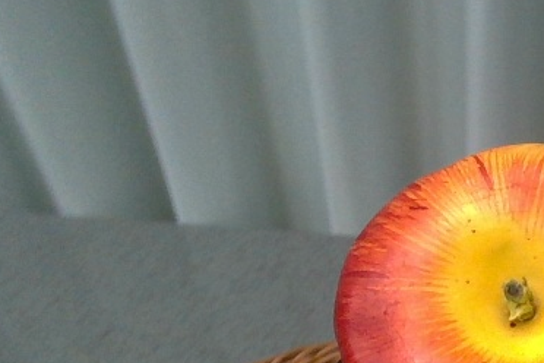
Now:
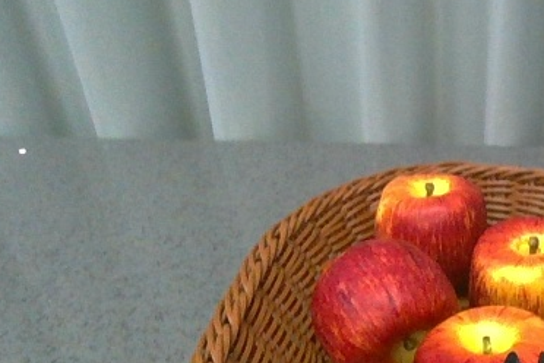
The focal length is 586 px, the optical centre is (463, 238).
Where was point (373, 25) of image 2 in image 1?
[334, 115]
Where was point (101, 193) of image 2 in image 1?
[32, 303]
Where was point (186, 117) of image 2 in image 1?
[154, 192]
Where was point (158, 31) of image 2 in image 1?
[116, 108]
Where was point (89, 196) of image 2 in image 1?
[18, 307]
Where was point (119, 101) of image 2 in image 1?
[77, 181]
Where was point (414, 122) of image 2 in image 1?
hidden
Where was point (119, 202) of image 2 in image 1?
[45, 318]
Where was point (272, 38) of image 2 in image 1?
[231, 121]
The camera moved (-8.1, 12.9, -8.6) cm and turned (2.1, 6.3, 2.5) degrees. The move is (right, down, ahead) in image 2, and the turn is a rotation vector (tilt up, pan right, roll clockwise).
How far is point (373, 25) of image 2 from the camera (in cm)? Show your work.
Same point in image 1: (334, 115)
Lens distortion: small
With the camera's turn undone = (334, 115) rotated by (-2.1, -6.3, -2.5) degrees = (261, 141)
Parallax in y = 141 − 25 = 116 px
Pixels from centre = 141 − 238 = -97 px
Depth = (focal length × move down − pixels from centre × move ahead) / parallax = (586 × 12.9 − (-97) × (-8.6)) / 116 = (7559.4 − 834.2) / 116 = 6725.2 / 116 = 58.0 cm
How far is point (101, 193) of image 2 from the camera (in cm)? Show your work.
Same point in image 1: (32, 303)
Lens distortion: too large to triangulate
Depth by eye ≈ 52.7 cm
